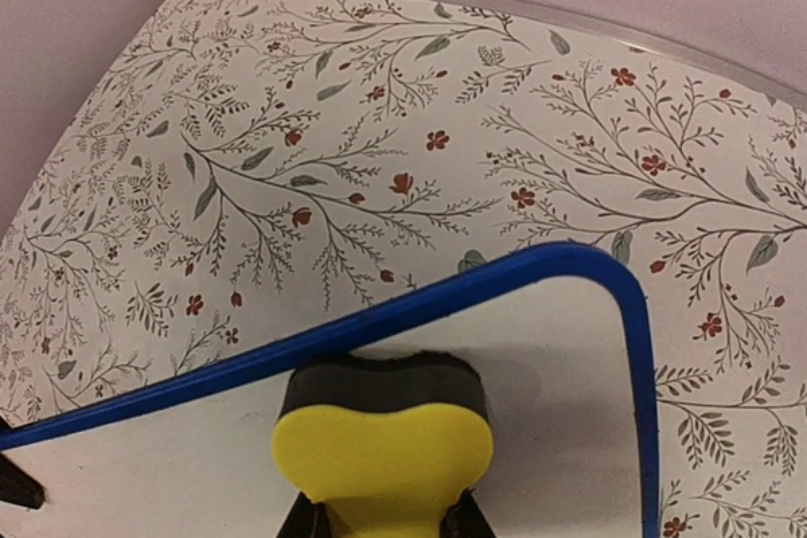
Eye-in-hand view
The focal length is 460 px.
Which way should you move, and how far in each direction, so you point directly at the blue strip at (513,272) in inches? Right: 0.8 inches / up: 2.1 inches.
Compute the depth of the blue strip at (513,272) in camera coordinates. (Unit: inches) 3.0 inches.
